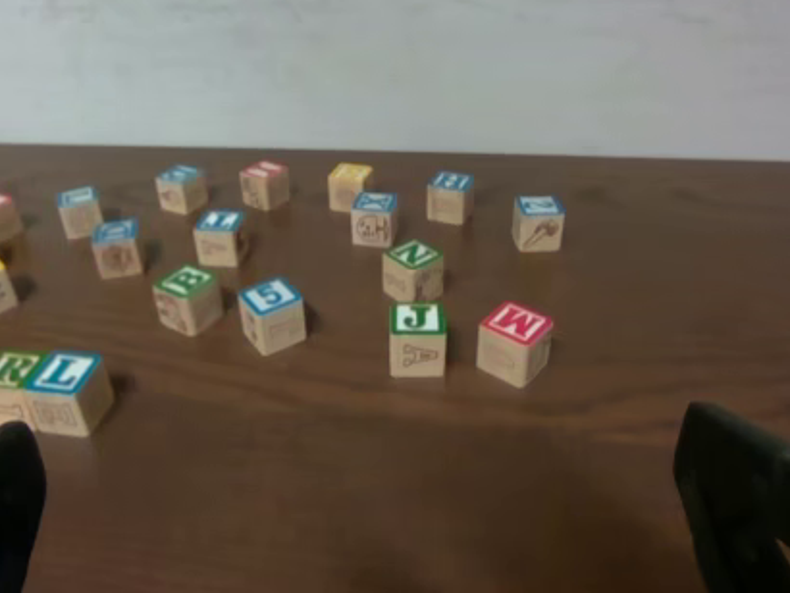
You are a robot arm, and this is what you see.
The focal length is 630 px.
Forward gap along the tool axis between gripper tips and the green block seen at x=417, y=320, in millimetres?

about 225 millimetres

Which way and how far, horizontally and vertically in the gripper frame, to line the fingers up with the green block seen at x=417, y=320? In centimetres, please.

3.8 centimetres right / 11.1 centimetres down

